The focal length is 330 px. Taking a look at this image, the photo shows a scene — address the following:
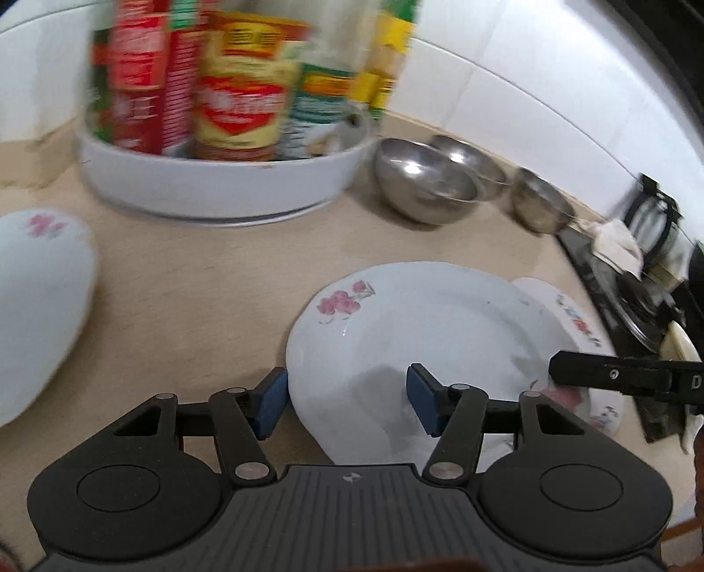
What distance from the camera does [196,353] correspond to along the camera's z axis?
0.162m

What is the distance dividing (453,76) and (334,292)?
0.416 metres

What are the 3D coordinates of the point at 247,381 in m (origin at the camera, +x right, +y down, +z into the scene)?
(-0.054, 0.044, 0.162)

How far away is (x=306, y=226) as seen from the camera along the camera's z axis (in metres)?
0.259

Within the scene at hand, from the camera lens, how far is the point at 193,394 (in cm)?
14.7

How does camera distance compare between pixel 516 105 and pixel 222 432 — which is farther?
pixel 516 105

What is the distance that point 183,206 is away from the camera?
0.200 metres

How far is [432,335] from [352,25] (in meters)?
0.217

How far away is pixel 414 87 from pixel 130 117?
399mm

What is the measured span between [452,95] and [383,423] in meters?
0.472

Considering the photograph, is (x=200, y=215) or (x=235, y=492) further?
(x=200, y=215)

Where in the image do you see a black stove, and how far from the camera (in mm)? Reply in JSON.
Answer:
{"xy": [634, 304], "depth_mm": 364}

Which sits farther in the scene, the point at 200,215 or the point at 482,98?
the point at 482,98

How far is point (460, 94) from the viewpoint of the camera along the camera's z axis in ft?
1.342

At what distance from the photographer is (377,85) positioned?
33.6 cm

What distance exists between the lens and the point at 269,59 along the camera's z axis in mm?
145

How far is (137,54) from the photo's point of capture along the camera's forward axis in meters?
0.117

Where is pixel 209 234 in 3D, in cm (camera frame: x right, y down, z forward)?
(-10.3, -4.6, 22.0)
